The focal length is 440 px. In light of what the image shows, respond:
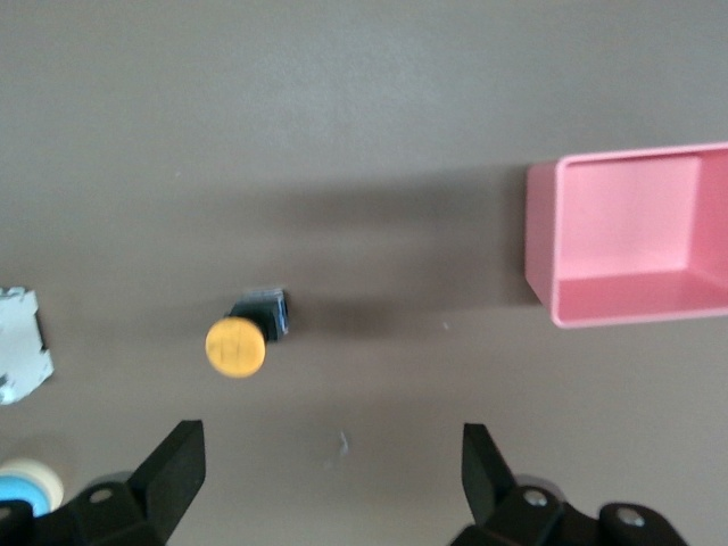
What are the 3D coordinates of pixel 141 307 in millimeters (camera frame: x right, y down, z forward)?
(-181, 26, 352)

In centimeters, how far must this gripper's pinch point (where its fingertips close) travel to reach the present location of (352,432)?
23.9

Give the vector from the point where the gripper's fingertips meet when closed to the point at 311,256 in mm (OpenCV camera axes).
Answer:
(-32, -74, 179)

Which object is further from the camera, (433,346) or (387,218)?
(433,346)

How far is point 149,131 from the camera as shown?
314mm

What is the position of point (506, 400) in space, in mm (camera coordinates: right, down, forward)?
(122, 110, 382)

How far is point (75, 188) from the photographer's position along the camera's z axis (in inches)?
12.78

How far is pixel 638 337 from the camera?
367 millimetres

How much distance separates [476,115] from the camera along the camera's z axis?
31.5 cm

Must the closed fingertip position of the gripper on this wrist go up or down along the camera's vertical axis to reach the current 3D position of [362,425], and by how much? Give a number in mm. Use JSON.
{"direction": "down", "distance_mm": 73}

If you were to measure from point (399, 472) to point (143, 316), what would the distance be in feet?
0.858

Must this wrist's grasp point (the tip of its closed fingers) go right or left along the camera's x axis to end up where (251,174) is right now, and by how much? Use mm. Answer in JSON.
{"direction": "left", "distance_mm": 74}

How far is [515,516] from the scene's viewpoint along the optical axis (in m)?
0.098

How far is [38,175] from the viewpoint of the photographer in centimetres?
32.2

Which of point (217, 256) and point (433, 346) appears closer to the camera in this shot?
point (217, 256)

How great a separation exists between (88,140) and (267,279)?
0.163 metres

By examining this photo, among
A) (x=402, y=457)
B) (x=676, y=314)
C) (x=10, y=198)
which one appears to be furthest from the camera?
(x=402, y=457)

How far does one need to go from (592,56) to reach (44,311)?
458 mm

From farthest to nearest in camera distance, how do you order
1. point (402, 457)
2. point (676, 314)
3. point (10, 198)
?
point (402, 457) > point (10, 198) > point (676, 314)

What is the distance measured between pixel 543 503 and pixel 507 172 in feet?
0.877

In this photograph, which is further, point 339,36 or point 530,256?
point 530,256

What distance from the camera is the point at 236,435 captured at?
1.271 feet

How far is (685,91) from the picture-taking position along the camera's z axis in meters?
0.312

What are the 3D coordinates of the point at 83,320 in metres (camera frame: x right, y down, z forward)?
(-0.230, 0.037, 0.355)

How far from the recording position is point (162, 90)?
0.307 m

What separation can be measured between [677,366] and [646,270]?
0.098 m

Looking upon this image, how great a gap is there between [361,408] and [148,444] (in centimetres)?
19.3
